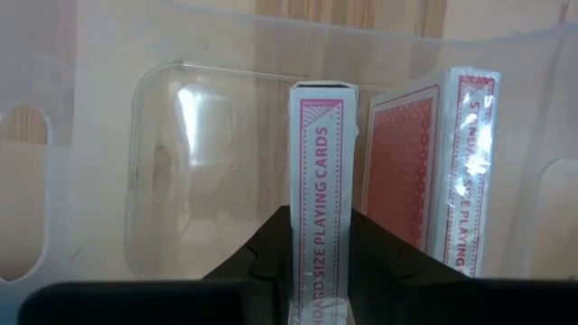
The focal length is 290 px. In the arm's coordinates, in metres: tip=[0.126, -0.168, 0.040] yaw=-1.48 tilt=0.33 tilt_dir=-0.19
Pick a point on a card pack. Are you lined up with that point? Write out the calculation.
Card pack: pixel (318, 199)
Spot straight below the gripper: (317, 216)
Error right in the image ≈ -0.004 m
Error up in the image ≈ 0.010 m
Image right, in the arm's axes = (cos(yaw), sin(yaw)) = (cos(-1.48), sin(-1.48)) = (0.091, -0.996)
Image up, in the arm's axes = (-sin(yaw), cos(yaw)) = (0.996, 0.091)
Move = error right × image right + error up × image up = -0.004 × (0.091, -0.996) + 0.010 × (0.996, 0.091) = (0.010, 0.005) m
Goal = tip + move = (0.126, -0.168) + (0.010, 0.005) = (0.136, -0.163) m
Length of the move = √(0.010² + 0.005²) = 0.011 m
Lined up (within 0.02 m)? 0.011 < 0.02, so yes
